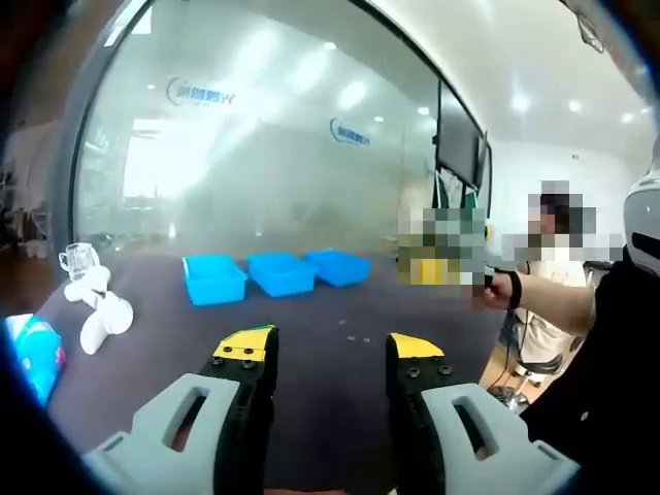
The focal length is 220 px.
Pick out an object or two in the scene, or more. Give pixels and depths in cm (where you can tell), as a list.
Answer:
- clear glass cup [78,258]
- dark tabletop [340,392]: 20.3 cm

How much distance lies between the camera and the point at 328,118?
796 millimetres

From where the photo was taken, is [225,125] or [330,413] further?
[225,125]

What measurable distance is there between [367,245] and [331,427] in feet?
3.16

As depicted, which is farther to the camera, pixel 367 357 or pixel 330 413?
pixel 367 357

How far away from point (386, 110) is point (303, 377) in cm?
119.6

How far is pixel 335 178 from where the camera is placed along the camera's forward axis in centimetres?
88.1

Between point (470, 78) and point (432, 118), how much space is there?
33.99 inches

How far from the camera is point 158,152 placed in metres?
0.44

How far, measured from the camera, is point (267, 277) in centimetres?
43.6

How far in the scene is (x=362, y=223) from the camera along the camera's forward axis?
3.383ft

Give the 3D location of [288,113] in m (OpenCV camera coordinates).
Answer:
(-0.173, -0.459, 0.684)

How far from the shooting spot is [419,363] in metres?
0.08

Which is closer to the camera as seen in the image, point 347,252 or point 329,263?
point 329,263

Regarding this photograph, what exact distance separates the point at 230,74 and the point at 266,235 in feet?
1.95

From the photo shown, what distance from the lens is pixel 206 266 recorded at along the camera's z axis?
17.99 inches

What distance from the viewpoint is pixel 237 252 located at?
0.68 meters

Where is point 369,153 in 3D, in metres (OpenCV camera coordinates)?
(0.161, -0.416, 0.975)
